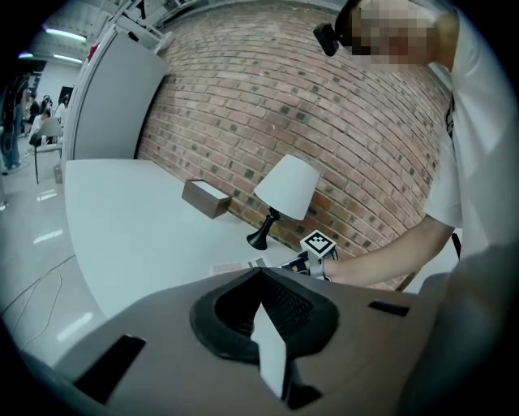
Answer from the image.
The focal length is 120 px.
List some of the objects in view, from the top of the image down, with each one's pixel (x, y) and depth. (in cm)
- white table lamp: [288, 189]; 36.9 cm
- brown tissue box: [210, 201]; 48.2 cm

